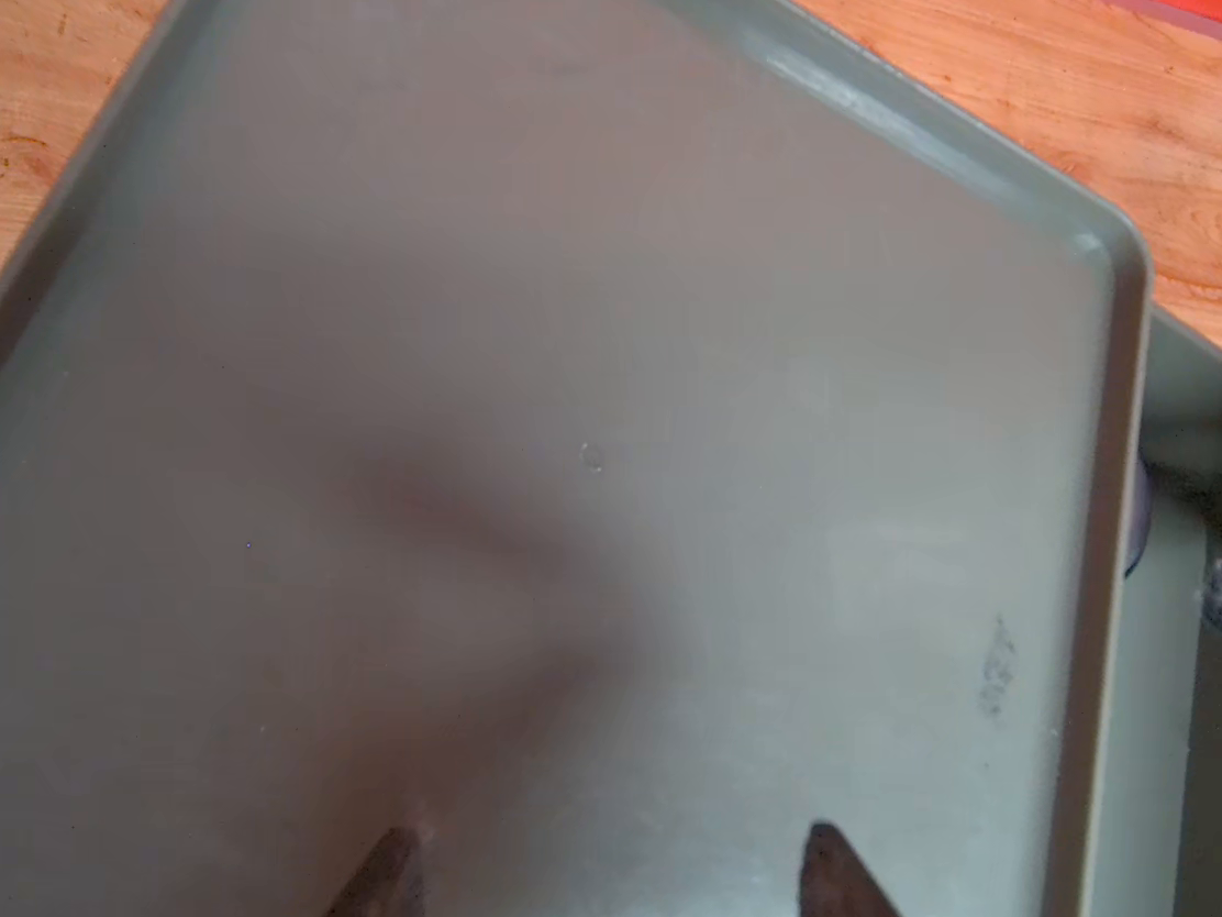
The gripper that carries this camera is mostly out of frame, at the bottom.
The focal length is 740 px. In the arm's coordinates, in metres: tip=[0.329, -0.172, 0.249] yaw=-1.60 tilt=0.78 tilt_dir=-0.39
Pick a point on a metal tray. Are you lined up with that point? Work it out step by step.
Metal tray: pixel (513, 452)
Spot straight below the gripper: (558, 827)
Gap right in the image ≈ -0.009 m
Gap up in the image ≈ 0.057 m
Image right, in the arm's axes = (cos(yaw), sin(yaw)) = (cos(-1.60), sin(-1.60)) = (-0.029, -1.000)
Image up, in the arm's axes = (-sin(yaw), cos(yaw)) = (1.000, -0.029)
Move = gap right × image right + gap up × image up = -0.009 × (-0.029, -1.000) + 0.057 × (1.000, -0.029) = (0.057, 0.007) m
Target = tip + move = (0.329, -0.172) + (0.057, 0.007) = (0.386, -0.165) m
Distance to move = √(0.057² + 0.007²) = 0.057 m
Lined up (within 0.02 m)? 0.057 ≥ 0.02, so no
